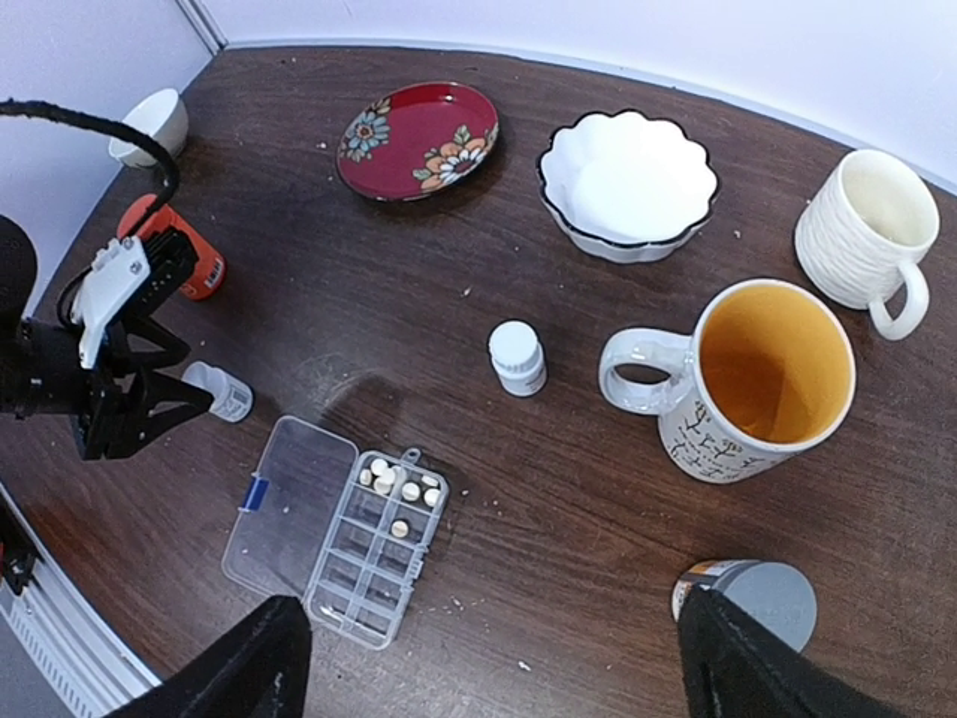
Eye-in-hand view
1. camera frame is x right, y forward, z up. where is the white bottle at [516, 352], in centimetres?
1.8, 30.3, 0.1
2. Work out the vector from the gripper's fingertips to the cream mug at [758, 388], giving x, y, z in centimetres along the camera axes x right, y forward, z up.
18.0, 21.2, 3.2
